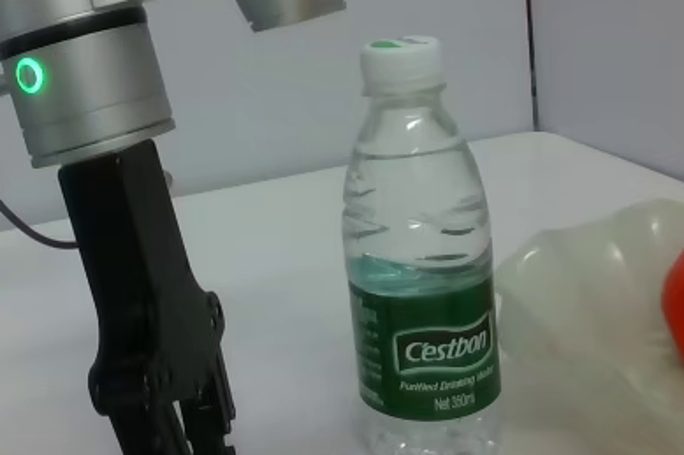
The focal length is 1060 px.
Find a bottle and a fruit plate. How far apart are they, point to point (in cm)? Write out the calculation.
Bottle: pixel (417, 213), depth ~ 41.7 cm
Fruit plate: pixel (581, 325), depth ~ 51.7 cm
Gap across the image ~ 11.3 cm
Depth gap = 51.7 - 41.7 = 10.0 cm
Straight-line distance = sqrt(gap across the image**2 + depth gap**2) = sqrt(11.3**2 + 10.0**2) = 15.1 cm
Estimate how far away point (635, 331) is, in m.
0.522
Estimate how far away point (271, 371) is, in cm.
55.5
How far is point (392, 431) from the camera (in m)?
0.441
